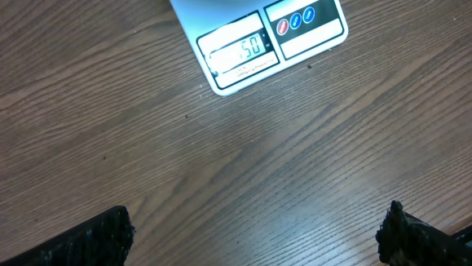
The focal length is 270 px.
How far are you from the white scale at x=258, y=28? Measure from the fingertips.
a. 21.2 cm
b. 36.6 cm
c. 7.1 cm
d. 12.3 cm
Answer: a
